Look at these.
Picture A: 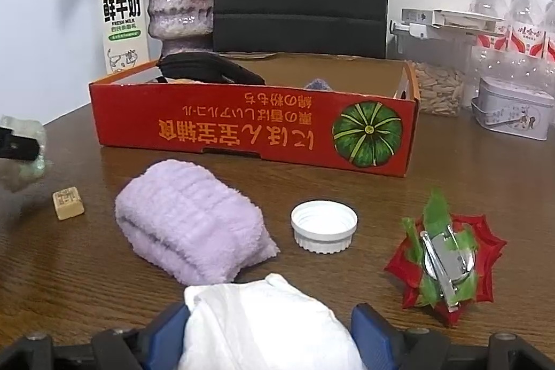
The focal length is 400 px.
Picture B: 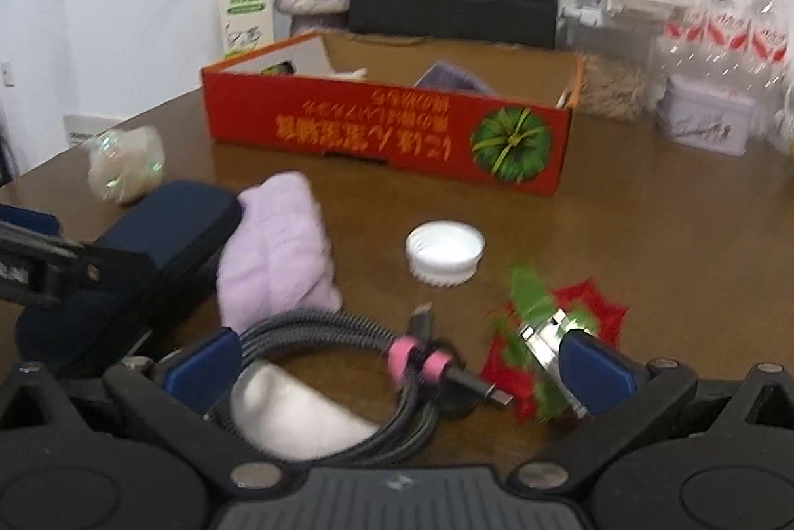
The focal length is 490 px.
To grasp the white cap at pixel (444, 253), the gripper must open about 0.041 meters.
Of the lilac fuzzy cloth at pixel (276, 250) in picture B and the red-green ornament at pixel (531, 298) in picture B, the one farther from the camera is the lilac fuzzy cloth.
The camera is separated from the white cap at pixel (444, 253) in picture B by 0.256 meters.
